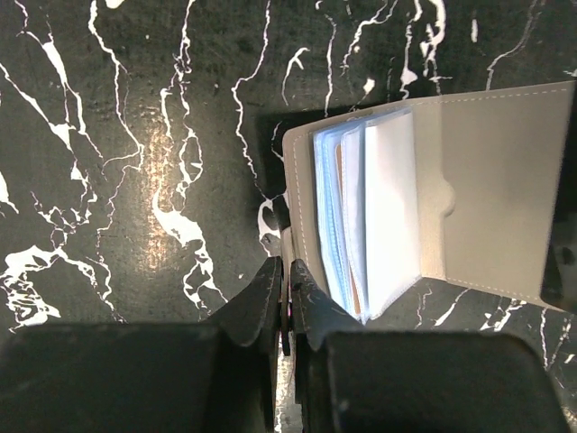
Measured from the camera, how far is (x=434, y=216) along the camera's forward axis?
16.4 centimetres

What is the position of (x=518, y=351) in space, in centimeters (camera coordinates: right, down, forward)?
(2.2, 1.2, 3.3)

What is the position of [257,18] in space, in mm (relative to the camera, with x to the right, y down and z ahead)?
(-15, -93, 161)

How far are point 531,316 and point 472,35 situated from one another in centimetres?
18.9

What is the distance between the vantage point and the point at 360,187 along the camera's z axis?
0.14 meters

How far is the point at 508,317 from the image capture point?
0.784 feet

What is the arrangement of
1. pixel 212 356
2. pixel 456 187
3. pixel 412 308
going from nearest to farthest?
pixel 212 356 < pixel 456 187 < pixel 412 308

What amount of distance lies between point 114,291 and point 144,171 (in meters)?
0.07

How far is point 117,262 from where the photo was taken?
0.19 m

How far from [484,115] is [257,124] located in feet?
0.33

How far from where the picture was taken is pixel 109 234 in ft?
0.60

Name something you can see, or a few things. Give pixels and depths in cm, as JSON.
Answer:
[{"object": "tan card", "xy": [340, 176], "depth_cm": 13.7}]

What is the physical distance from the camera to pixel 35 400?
0.098ft

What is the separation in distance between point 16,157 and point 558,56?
0.917 ft

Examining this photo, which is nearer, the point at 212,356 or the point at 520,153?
the point at 212,356

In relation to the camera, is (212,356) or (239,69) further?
(239,69)

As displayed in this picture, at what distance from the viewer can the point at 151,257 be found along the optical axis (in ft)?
0.63

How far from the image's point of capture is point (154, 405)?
0.097 feet
